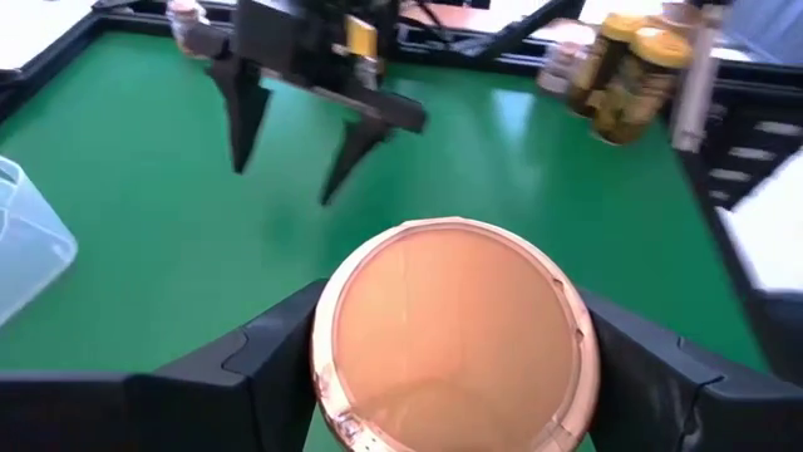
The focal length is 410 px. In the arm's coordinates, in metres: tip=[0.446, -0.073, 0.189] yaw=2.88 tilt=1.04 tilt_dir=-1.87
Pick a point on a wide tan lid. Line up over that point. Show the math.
Wide tan lid: at (452, 333)
Spot straight below the gripper: (442, 301)
Error right in the image ≈ -0.001 m
Error up in the image ≈ -0.016 m
Image right, in the arm's axes = (cos(yaw), sin(yaw)) = (cos(2.88), sin(2.88)) = (-0.966, 0.259)
Image up, in the arm's axes = (-sin(yaw), cos(yaw)) = (-0.259, -0.966)
Move = error right * image right + error up * image up = -0.001 * (-0.966, 0.259) + (-0.016) * (-0.259, -0.966) = (0.005, 0.015) m
New position = tip + move = (0.446, -0.073) + (0.005, 0.015) = (0.451, -0.058) m
Length of the move = sqrt(0.005^2 + 0.015^2) = 0.016 m
Lined up to begin with (within 0.02 m)? 0.016 < 0.02, so yes
